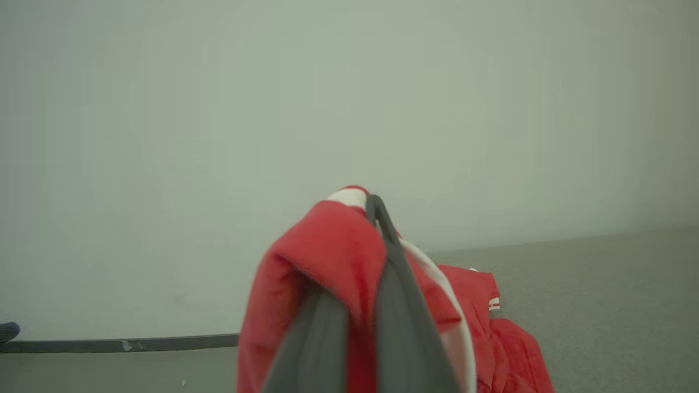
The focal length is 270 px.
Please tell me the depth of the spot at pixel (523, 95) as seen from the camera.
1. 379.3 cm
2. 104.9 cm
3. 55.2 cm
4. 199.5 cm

3

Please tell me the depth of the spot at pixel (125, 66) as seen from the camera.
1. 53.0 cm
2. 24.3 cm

1

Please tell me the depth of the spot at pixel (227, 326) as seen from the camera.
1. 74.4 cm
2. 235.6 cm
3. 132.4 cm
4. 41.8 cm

1

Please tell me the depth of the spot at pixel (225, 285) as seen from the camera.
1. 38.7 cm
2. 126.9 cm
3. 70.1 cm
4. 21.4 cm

3

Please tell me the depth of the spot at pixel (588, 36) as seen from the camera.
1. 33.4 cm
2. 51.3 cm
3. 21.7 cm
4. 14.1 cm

2

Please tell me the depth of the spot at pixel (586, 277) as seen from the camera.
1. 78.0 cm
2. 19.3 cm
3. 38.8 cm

3

